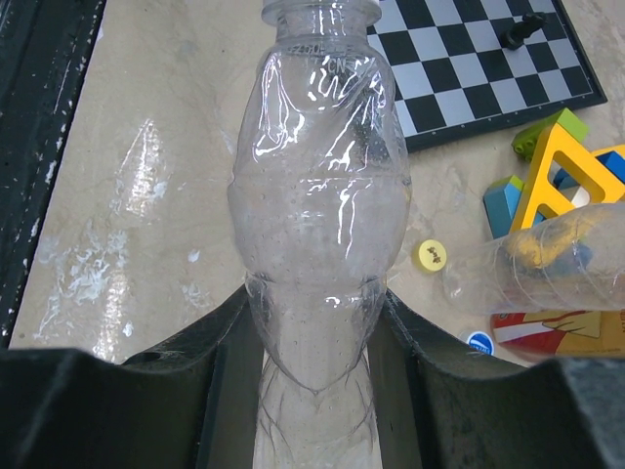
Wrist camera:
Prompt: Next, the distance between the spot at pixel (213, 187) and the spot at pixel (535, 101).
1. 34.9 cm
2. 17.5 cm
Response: 1

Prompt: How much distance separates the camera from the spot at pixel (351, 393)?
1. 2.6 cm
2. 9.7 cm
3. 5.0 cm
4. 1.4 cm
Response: 2

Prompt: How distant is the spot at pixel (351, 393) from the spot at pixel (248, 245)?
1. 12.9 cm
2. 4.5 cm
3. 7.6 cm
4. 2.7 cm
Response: 2

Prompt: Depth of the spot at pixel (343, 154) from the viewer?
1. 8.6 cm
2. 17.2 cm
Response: 1

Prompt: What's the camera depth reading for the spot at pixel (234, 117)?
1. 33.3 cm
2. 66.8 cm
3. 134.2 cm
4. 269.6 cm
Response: 1

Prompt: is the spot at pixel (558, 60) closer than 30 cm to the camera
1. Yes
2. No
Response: 2

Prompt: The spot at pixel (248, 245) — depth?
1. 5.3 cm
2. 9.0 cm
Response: 2

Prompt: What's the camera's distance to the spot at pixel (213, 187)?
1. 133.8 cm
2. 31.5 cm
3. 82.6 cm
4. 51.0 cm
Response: 2

